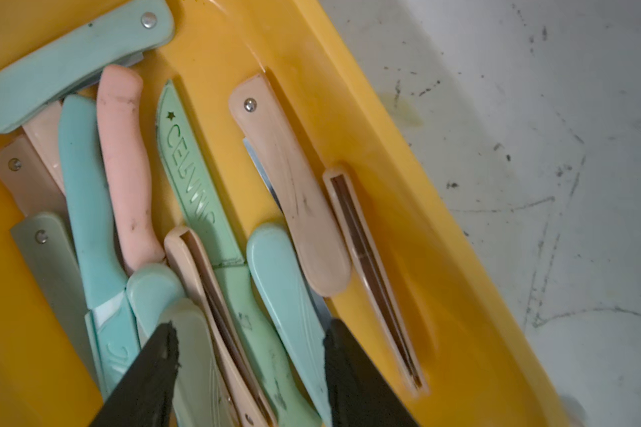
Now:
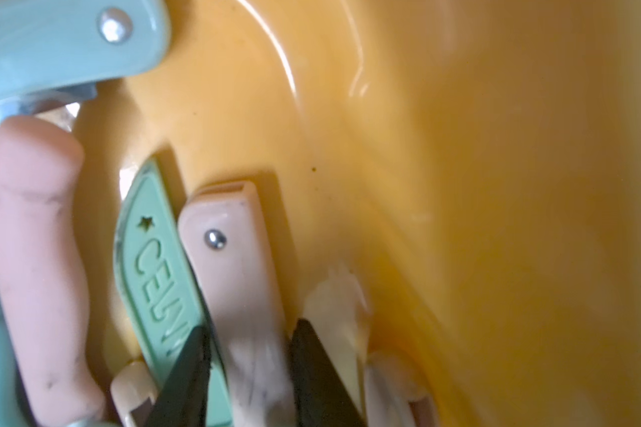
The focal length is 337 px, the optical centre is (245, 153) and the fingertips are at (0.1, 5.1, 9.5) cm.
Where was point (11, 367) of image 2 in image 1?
[111, 220]
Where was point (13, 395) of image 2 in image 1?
[112, 241]
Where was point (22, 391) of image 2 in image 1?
[116, 237]
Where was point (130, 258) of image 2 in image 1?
[164, 138]
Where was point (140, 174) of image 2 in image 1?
[165, 86]
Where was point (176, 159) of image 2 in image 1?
[186, 85]
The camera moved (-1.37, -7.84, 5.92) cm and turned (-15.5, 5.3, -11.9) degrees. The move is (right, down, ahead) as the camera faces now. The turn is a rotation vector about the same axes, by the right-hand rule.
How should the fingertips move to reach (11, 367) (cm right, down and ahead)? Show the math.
In image 1: (111, 220)
Lens distortion: small
Corrected for the turn = (111, 220) rotated by (15.5, -5.3, 11.9) degrees = (72, 96)
Parallax in y = 96 - 367 = -271 px
Pixels from centre = 96 - 153 = -57 px
Depth = (focal length * move down - pixels from centre * move ahead) / parallax = (337 * (-7.84) - (-57) * 5.92) / (-271) = (-2642.08 - (-337.44)) / (-271) = -2304.64 / (-271) = 8.5 cm
Right of the camera: about -5.9 cm
Down from the camera: about 5.1 cm
From the fingertips = (right, down, depth) - fingertips = (-5.9, 5.1, 8.5) - (0.1, 5.1, 9.5) = (-6.0, 0.0, -1.0) cm
Would the fingertips close on that exact spot? no
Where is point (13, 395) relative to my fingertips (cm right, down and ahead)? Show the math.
In image 1: (112, 241)
Lens distortion: small
Corrected for the turn = (112, 241) rotated by (15.5, -5.3, 11.9) degrees = (72, 117)
Parallax in y = 117 - 395 = -278 px
Pixels from centre = 117 - 153 = -36 px
Depth = (focal length * move down - pixels from centre * move ahead) / parallax = (337 * (-7.84) - (-36) * 5.92) / (-278) = (-2642.08 - (-213.12)) / (-278) = -2428.96 / (-278) = 8.7 cm
Right of the camera: about -6.0 cm
Down from the camera: about 5.9 cm
From the fingertips = (right, down, depth) - fingertips = (-6.0, 5.9, 8.7) - (0.1, 5.1, 9.5) = (-6.1, 0.8, -0.8) cm
Would the fingertips close on that exact spot? no
